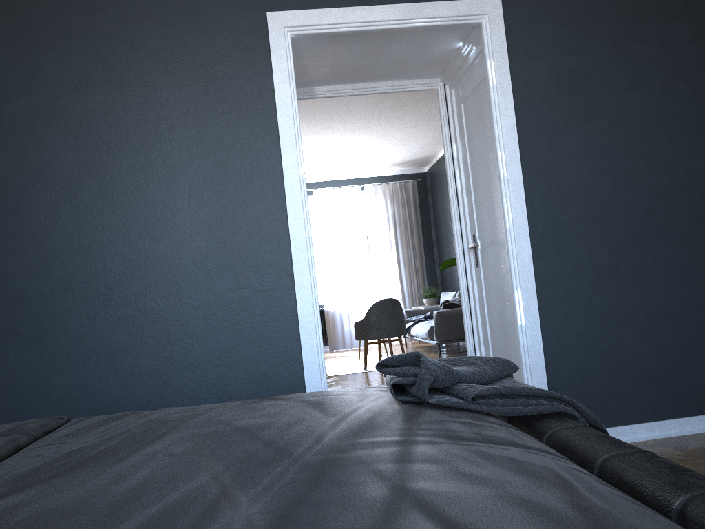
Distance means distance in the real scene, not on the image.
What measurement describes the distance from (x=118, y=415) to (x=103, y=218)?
146 cm

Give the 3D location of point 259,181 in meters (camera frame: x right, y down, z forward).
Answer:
(-0.45, -0.45, 2.94)

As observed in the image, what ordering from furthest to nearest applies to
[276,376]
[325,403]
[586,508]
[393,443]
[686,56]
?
[686,56] > [276,376] > [325,403] > [393,443] > [586,508]

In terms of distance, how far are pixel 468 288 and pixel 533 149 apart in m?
1.14

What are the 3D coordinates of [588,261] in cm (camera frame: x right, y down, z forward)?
(119, -6, 307)

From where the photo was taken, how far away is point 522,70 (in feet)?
10.1

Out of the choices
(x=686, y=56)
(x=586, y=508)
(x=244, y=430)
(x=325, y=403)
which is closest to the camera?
(x=586, y=508)

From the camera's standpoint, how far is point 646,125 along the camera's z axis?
3.14 m

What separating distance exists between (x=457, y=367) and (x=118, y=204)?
200 centimetres

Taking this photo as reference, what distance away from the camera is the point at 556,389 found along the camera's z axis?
3.02 m

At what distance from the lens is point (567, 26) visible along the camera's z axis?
312 cm

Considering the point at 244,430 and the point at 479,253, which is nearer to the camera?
the point at 244,430

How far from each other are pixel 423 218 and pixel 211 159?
8.16 meters

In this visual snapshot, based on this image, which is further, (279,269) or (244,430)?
(279,269)

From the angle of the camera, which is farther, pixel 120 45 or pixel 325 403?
pixel 120 45

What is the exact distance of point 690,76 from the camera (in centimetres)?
317

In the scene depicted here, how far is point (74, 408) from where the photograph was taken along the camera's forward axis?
2.81m

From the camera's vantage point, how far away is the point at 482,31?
308 cm

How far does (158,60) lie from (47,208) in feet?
2.85

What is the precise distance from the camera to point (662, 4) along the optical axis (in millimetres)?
3179

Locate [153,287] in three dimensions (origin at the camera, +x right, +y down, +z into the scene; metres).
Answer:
(-0.93, 0.06, 2.87)

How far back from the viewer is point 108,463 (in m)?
1.09

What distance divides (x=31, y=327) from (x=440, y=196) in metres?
7.96
